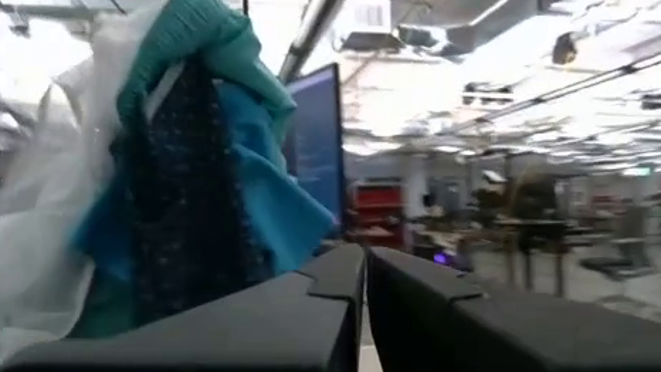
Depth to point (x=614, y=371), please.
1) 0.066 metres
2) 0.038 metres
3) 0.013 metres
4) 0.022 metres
2)
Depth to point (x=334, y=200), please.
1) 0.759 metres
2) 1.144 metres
2)
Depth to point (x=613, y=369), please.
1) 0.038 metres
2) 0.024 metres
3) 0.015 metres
1)
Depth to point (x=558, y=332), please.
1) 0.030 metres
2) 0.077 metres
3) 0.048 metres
3)
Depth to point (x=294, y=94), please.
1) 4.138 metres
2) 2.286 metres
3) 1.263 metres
3)
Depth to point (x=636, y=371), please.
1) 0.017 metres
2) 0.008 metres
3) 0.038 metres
3)
